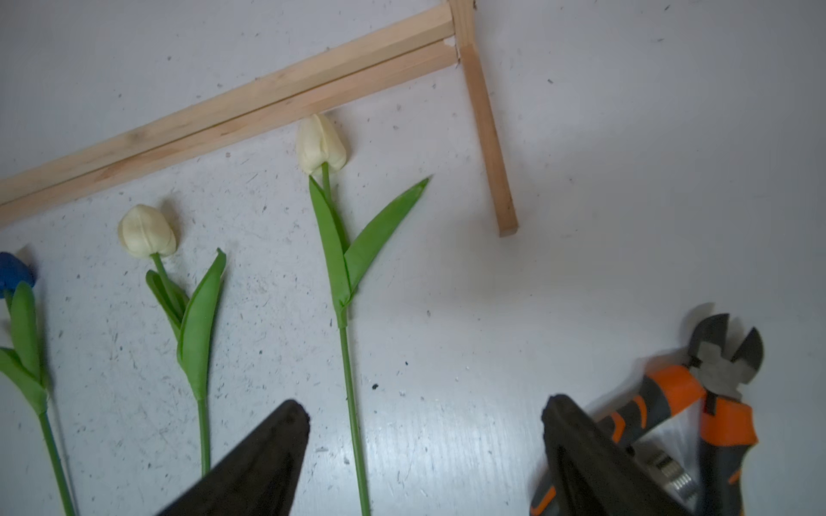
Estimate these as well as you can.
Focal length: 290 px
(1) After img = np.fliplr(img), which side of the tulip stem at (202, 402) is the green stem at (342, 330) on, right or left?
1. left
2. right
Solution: 1.
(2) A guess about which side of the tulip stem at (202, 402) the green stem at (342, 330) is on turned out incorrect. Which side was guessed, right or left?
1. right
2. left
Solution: 2.
